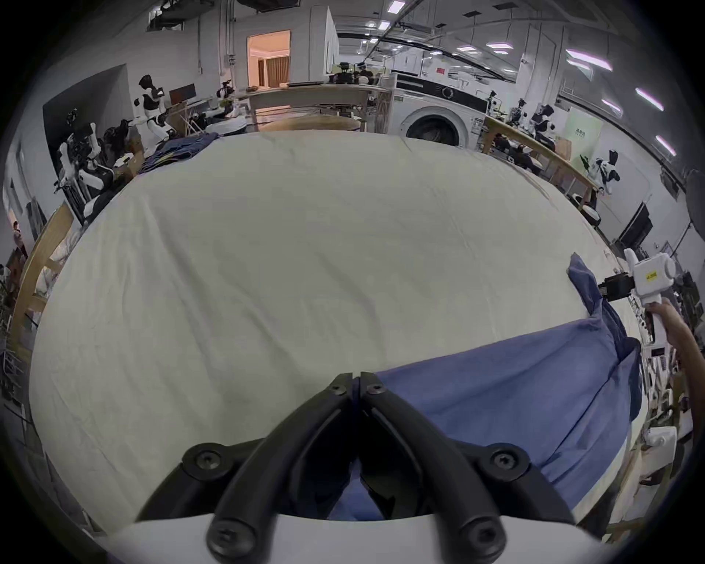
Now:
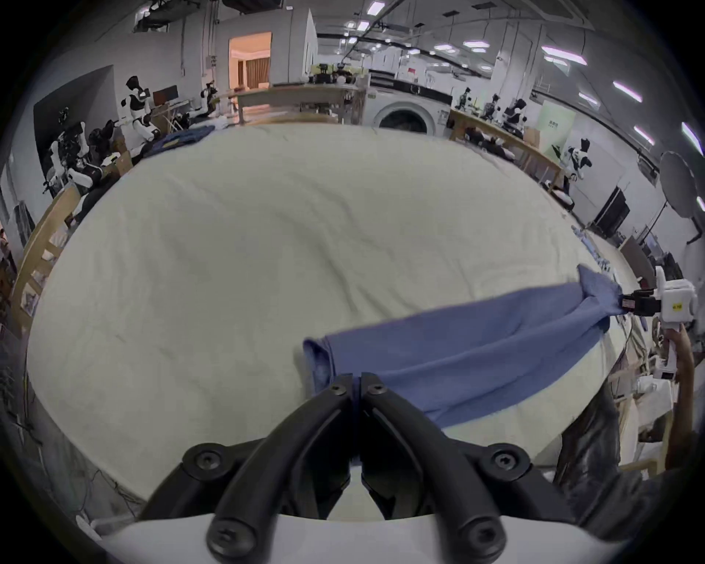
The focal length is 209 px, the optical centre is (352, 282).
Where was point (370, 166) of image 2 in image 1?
[401, 209]
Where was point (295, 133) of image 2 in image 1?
[305, 147]
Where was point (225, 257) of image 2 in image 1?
[188, 405]
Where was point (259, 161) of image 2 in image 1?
[247, 199]
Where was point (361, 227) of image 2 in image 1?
[384, 362]
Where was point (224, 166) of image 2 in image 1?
[204, 204]
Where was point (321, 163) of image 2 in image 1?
[331, 204]
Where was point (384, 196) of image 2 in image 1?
[424, 280]
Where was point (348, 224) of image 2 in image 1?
[364, 357]
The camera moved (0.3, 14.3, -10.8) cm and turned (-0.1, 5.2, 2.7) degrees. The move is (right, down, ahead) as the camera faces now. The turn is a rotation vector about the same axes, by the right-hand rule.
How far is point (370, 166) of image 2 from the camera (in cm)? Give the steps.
In image 1: (401, 209)
Lens distortion: too large to triangulate
Depth by eye ≈ 42.1 cm
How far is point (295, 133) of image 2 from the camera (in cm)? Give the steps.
In image 1: (305, 147)
Lens distortion: too large to triangulate
Depth by eye ≈ 56.4 cm
